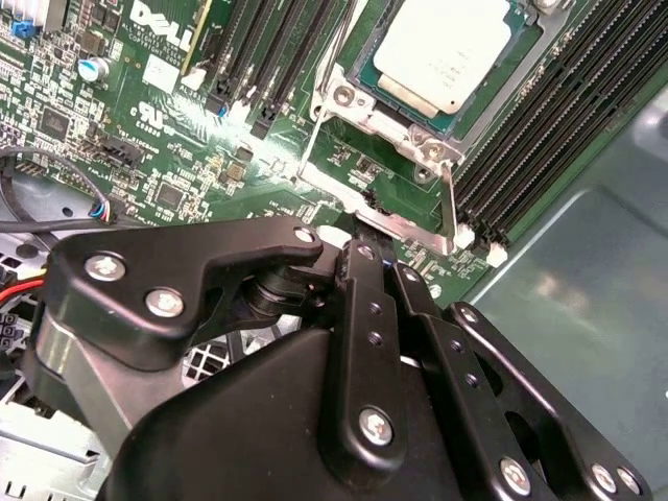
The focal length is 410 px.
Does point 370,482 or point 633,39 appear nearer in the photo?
point 370,482

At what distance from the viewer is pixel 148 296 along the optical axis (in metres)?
0.069

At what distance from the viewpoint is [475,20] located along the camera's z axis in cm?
15.5

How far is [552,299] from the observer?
0.581 feet

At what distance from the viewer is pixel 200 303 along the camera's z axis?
0.075 m

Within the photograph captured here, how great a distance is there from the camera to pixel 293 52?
168 mm

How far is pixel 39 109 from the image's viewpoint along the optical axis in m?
0.184

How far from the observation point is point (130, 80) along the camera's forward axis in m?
0.177

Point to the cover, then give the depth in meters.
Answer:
[430, 146], 0.181 meters

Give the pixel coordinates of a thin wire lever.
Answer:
(449, 209)

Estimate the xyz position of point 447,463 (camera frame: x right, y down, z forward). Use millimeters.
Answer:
(20, 38, 72)

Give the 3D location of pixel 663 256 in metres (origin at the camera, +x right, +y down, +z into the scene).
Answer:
(0.115, 0.003, 0.141)

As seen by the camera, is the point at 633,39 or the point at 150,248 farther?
the point at 633,39

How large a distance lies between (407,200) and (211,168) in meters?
0.096

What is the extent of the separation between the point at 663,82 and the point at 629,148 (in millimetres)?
29

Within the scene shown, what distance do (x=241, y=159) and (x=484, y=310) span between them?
5.68 inches

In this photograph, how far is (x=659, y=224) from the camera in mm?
148

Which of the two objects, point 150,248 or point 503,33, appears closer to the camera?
point 150,248
